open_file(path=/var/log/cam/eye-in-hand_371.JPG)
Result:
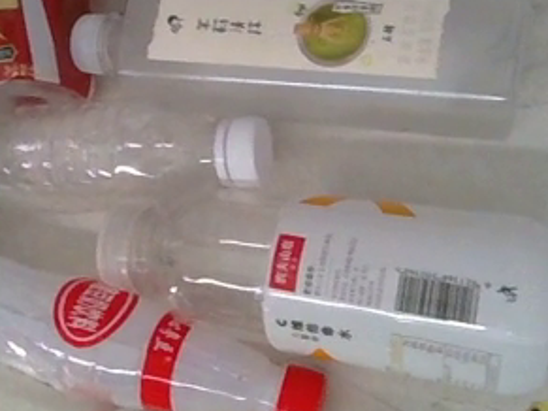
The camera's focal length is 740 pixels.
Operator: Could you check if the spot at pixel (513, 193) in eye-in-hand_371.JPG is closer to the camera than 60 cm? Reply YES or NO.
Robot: YES
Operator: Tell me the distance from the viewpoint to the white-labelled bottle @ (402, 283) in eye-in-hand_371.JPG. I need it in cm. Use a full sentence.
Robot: The camera is separated from the white-labelled bottle @ (402, 283) in eye-in-hand_371.JPG by 27.6 cm.
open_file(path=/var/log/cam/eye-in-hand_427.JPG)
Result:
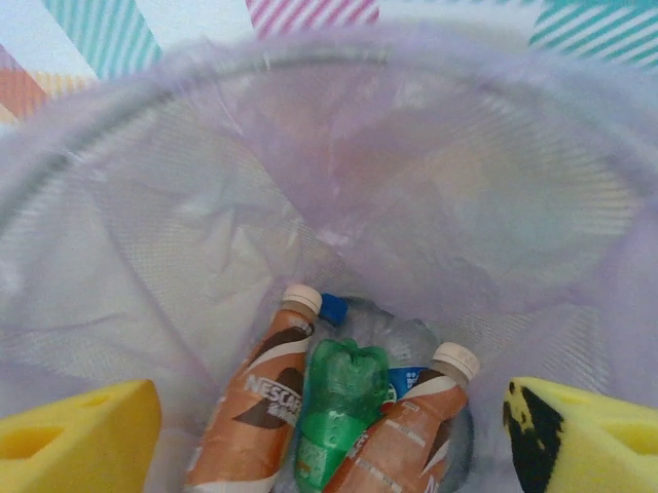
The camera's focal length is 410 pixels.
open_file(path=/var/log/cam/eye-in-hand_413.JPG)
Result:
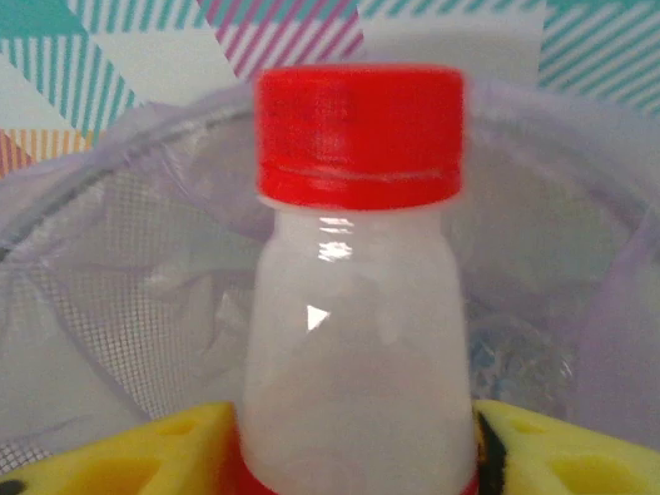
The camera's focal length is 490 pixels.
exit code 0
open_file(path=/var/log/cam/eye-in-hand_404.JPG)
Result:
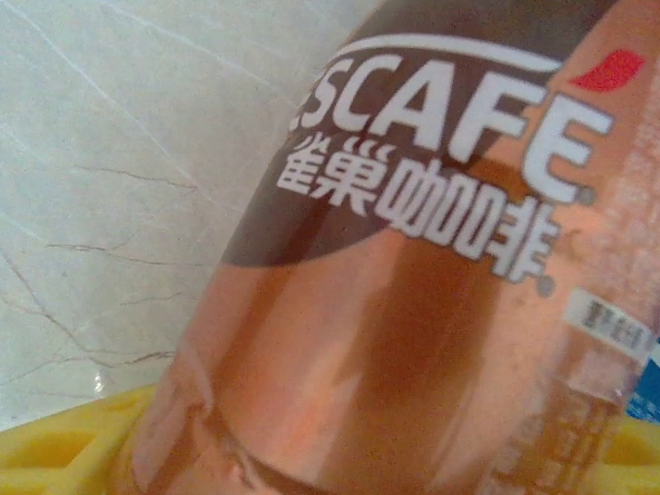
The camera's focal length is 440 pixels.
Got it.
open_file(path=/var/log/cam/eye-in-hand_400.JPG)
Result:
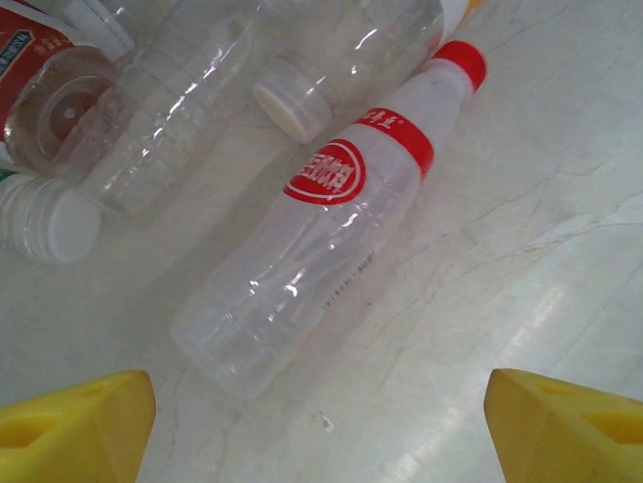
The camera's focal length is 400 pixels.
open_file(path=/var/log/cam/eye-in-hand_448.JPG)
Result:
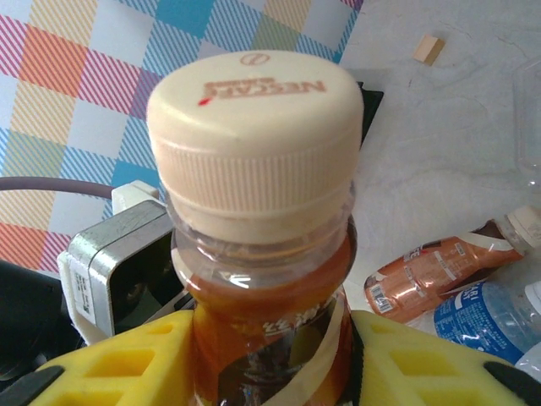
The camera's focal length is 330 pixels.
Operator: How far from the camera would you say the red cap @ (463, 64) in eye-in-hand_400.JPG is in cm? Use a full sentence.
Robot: The depth of the red cap @ (463, 64) in eye-in-hand_400.JPG is 19.7 cm.
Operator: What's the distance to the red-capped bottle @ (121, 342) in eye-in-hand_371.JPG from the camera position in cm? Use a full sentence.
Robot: The estimated depth of the red-capped bottle @ (121, 342) in eye-in-hand_371.JPG from the camera is 32.4 cm.
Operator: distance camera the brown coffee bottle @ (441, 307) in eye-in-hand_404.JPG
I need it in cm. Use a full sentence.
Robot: The depth of the brown coffee bottle @ (441, 307) in eye-in-hand_404.JPG is 4.7 cm.
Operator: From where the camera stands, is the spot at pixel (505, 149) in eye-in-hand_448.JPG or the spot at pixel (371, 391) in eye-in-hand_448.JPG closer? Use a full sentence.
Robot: Out of the spot at pixel (505, 149) in eye-in-hand_448.JPG and the spot at pixel (371, 391) in eye-in-hand_448.JPG, closest to the camera is the spot at pixel (371, 391) in eye-in-hand_448.JPG.
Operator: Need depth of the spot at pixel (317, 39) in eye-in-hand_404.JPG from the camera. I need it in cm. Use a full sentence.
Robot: Looking through the camera, the spot at pixel (317, 39) in eye-in-hand_404.JPG is about 8.9 cm away.
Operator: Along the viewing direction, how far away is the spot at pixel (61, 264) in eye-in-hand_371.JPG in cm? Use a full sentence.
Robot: From the lens, the spot at pixel (61, 264) in eye-in-hand_371.JPG is about 38.9 cm away.
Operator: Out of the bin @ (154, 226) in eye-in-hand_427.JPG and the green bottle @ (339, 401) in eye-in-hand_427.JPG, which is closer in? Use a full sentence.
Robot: Between the bin @ (154, 226) in eye-in-hand_427.JPG and the green bottle @ (339, 401) in eye-in-hand_427.JPG, the lens is nearest to the bin.
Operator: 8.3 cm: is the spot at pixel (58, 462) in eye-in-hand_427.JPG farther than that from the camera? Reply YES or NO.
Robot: NO
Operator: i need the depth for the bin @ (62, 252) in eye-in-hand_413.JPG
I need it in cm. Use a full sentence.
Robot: The camera sees the bin @ (62, 252) in eye-in-hand_413.JPG at a depth of 19.7 cm.
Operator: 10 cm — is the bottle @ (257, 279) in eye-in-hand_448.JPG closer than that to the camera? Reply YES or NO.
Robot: YES
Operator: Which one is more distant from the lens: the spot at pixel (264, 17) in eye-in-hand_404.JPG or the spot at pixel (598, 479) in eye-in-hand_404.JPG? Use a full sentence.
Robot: Of the spot at pixel (264, 17) in eye-in-hand_404.JPG and the spot at pixel (598, 479) in eye-in-hand_404.JPG, the more remote from the camera is the spot at pixel (264, 17) in eye-in-hand_404.JPG.
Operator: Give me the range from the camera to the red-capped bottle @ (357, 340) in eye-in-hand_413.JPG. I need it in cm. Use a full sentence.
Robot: The photo places the red-capped bottle @ (357, 340) in eye-in-hand_413.JPG at a depth of 7.6 cm.
